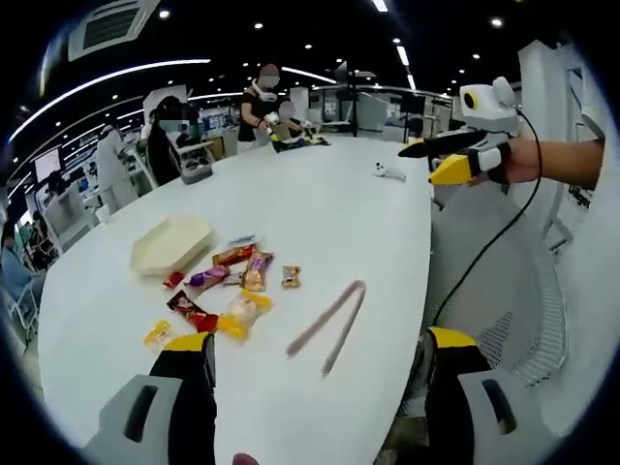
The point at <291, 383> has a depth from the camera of 177 millimetres.
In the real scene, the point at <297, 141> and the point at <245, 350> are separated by 1333 millimetres, point to point.
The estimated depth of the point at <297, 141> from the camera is 1283 millimetres.
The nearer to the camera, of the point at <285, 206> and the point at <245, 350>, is the point at <245, 350>.
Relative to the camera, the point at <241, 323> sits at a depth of 229 millimetres.
